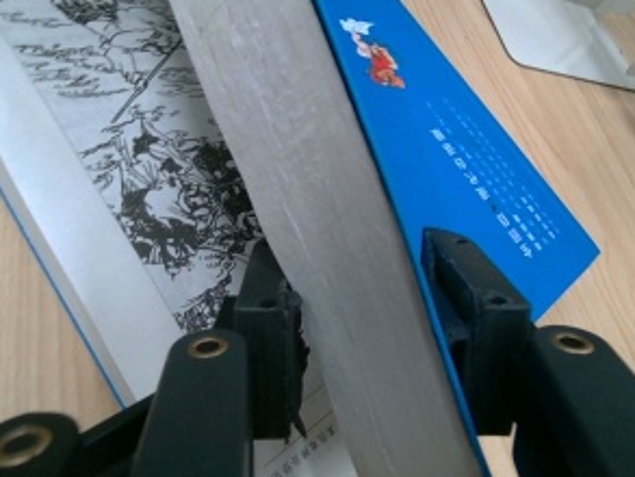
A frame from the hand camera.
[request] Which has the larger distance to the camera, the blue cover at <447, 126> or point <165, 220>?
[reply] blue cover at <447, 126>
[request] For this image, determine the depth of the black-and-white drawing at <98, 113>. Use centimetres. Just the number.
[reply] 15.2
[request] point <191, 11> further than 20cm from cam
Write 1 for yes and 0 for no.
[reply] 0
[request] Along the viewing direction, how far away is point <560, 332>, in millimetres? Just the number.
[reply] 70
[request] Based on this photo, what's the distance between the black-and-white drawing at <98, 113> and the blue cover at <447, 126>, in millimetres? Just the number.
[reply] 121
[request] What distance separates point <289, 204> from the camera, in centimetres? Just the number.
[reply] 8.6
